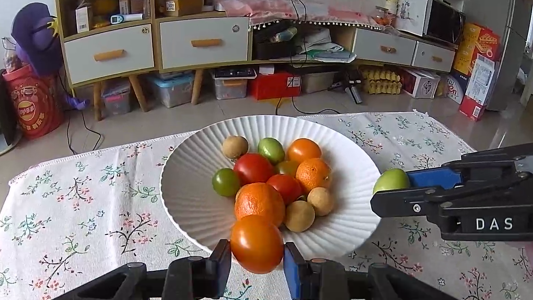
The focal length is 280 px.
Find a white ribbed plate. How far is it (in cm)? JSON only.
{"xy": [204, 215], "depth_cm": 22.5}
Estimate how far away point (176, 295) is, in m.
0.076
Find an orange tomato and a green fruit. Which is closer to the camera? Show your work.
Orange tomato: at (302, 148), depth ~ 27.5 cm
Green fruit: at (224, 182), depth ~ 24.7 cm
Comparison: 24.7 < 27.5
Answer: green fruit
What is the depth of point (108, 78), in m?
0.916
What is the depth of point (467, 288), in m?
0.199
